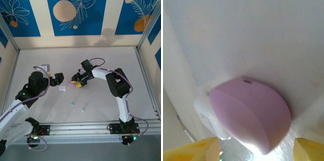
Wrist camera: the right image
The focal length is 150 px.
Break down the path from the hand to the closed pink charging case at pixel 251,113 into its three gripper-frame parts. (Unit: cm) Just the number. Count right and up and forward as positive.
Answer:
-0.3, +2.8, -0.7
